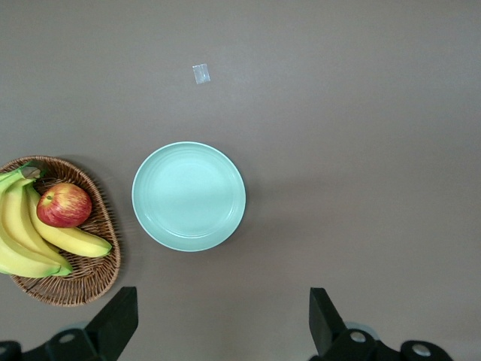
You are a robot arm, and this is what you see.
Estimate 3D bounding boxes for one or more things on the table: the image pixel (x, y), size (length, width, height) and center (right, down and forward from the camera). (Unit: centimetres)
1. turquoise plate: [187, 196], [19.3, 19.3, 1.9], [-9.0, 3.0, 52.4] cm

